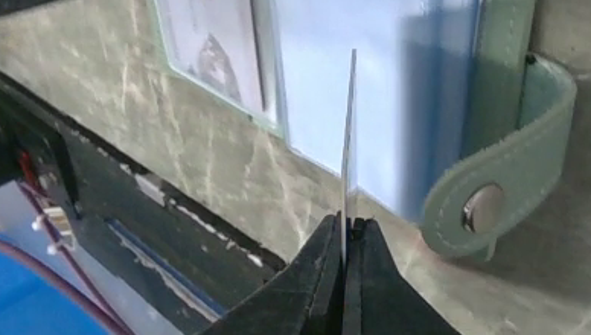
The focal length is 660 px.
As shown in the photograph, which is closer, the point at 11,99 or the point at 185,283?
the point at 185,283

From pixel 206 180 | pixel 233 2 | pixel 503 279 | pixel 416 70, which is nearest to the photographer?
pixel 416 70

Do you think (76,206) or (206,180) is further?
(76,206)

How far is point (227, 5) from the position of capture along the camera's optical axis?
20.5 centimetres

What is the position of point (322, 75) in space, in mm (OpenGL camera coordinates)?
(8, 26, -185)

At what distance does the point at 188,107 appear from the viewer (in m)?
0.28

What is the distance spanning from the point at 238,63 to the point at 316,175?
46 mm

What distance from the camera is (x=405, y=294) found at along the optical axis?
94 millimetres

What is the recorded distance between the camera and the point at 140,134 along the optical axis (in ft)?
1.13

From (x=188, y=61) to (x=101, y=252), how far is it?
0.960ft

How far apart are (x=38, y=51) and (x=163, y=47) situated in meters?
0.17

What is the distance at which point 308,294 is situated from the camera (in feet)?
0.31

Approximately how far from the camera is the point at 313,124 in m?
0.20

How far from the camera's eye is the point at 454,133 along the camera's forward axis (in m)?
0.16

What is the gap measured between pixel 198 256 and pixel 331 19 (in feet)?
0.69

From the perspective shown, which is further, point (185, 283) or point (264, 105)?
point (185, 283)

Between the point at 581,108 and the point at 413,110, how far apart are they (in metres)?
0.04

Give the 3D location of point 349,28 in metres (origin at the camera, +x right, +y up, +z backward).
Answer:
(0.014, 0.036, -0.168)

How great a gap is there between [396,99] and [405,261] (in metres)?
0.07

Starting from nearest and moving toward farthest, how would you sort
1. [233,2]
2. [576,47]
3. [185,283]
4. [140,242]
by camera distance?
[576,47]
[233,2]
[185,283]
[140,242]

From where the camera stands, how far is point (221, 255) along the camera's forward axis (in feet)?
1.09

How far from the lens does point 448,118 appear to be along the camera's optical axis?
156mm

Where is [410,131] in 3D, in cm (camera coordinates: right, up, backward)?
(3.0, 0.9, -16.8)
